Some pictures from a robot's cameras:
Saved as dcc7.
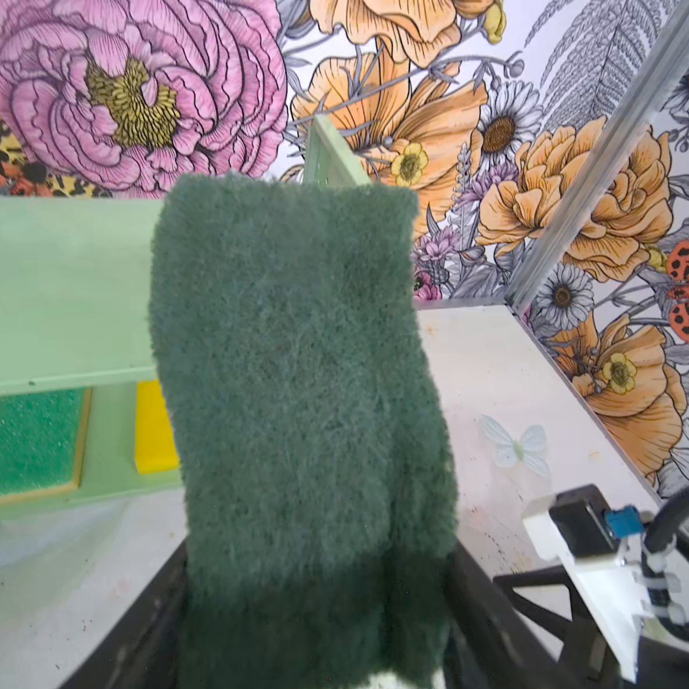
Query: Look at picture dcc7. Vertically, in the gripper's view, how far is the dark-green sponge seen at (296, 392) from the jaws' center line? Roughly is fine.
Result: 38 mm up
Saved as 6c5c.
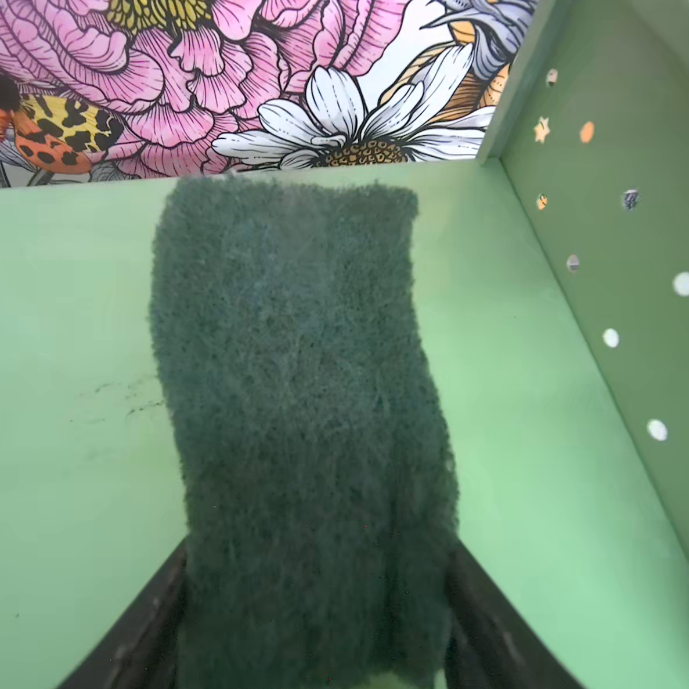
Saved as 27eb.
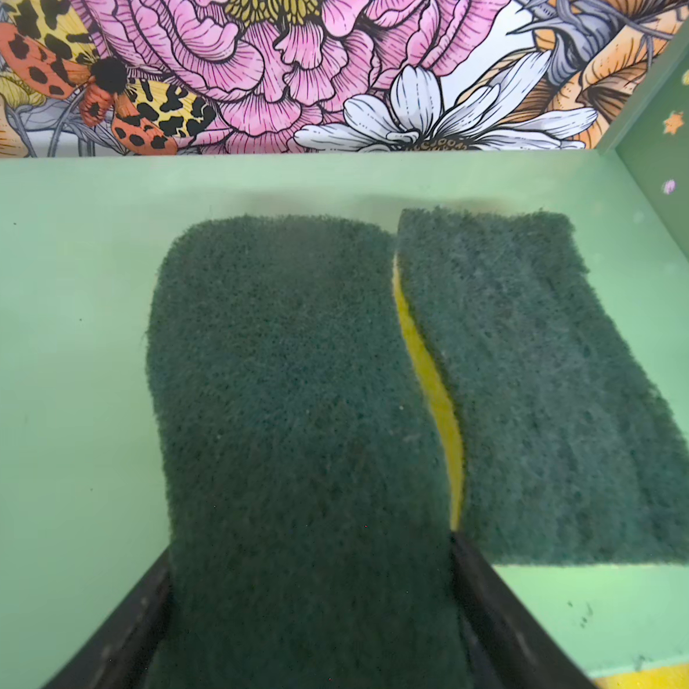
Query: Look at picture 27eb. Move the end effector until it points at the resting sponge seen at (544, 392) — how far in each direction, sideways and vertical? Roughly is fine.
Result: 66 mm to the right, 23 mm up
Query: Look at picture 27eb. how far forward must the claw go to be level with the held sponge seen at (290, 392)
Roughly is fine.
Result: ~14 mm
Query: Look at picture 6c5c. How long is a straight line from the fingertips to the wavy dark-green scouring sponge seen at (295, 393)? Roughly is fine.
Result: ~40 mm
